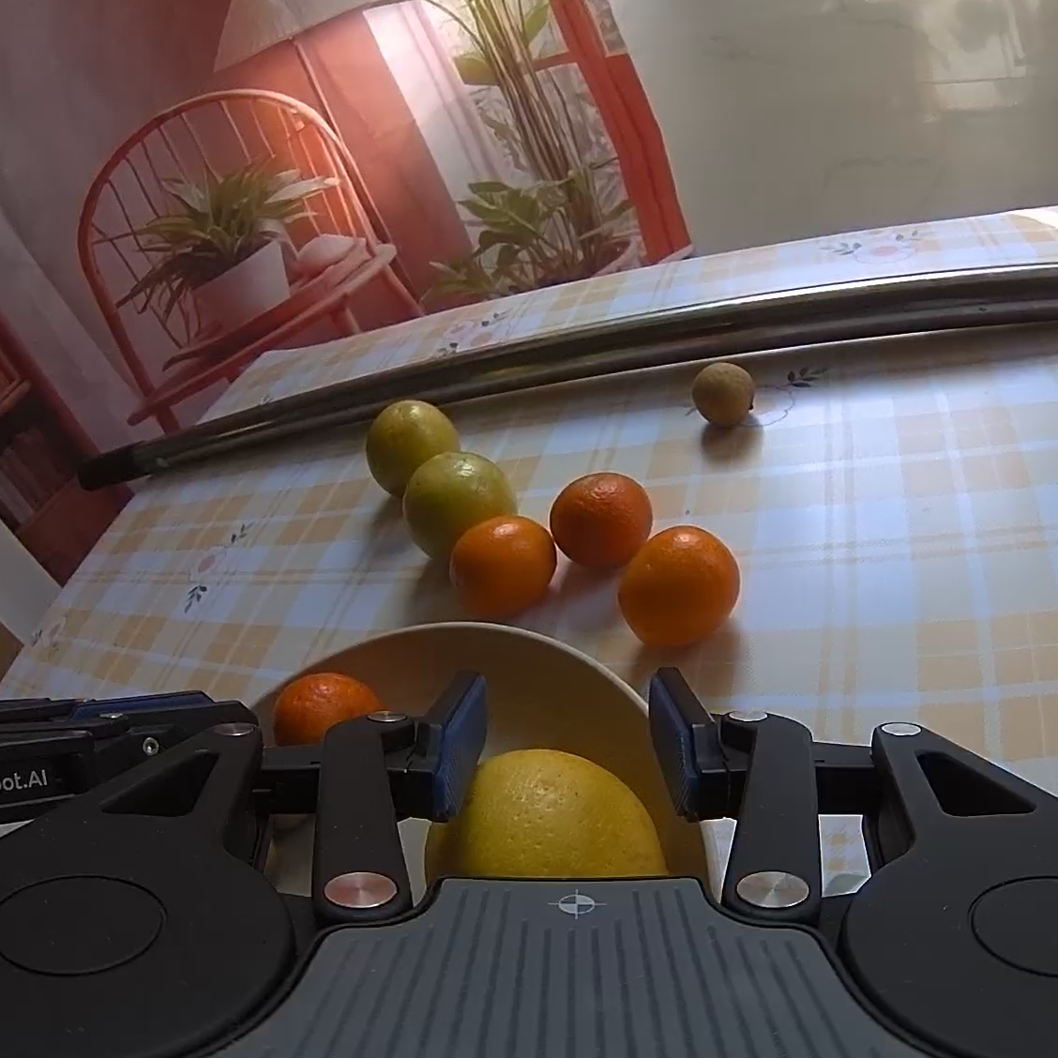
**Question:** If I tell you to grab whichever is farther right in the image, which do you take, the yellow fruit at (410, 430) or the tangerine at (602, 514)?
**Answer:** The tangerine.

**Question:** If depth is the z coordinate along the optical axis, pointing away from the lens, is the depth of the yellow fruit at (410, 430) higher than that of the orange at (681, 586)?
**Answer:** Yes.

**Question:** For someone facing the camera, would it be right to tell them the yellow fruit at (410, 430) is on their right compared to the orange at (681, 586)?
**Answer:** Yes.

**Question:** When painting this scene from back to front, would the yellow fruit at (410, 430) be painted after the orange at (681, 586)?
**Answer:** No.

